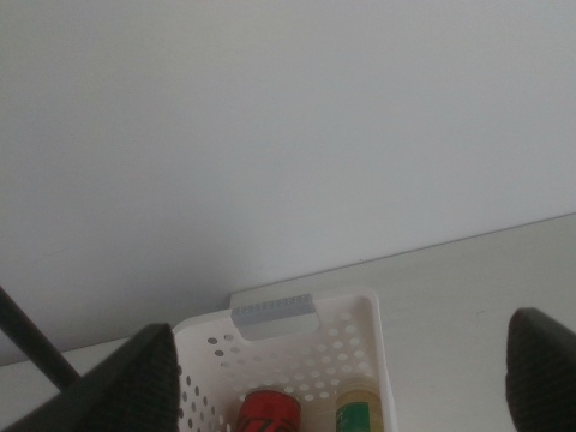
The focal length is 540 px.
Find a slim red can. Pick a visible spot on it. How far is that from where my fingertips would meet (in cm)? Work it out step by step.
Where the fingertips would meet: at (352, 349), depth ~ 11.9 cm
Slim red can: at (270, 412), depth ~ 47.0 cm
Ahead = object depth - fingertip depth = 47.0 - 11.9 = 35.1 cm
Right of the fingertips ~ -6.0 cm
Down from the fingertips ~ 13.8 cm
Distance = sqrt(ahead**2 + right**2 + down**2) = sqrt(35.1**2 + (-6.0)**2 + 13.8**2) = 38.2 cm
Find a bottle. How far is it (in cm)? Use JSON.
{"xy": [358, 402], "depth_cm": 47.0}
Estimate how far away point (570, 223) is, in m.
0.630
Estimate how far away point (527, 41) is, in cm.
50.3
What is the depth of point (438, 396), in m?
0.505
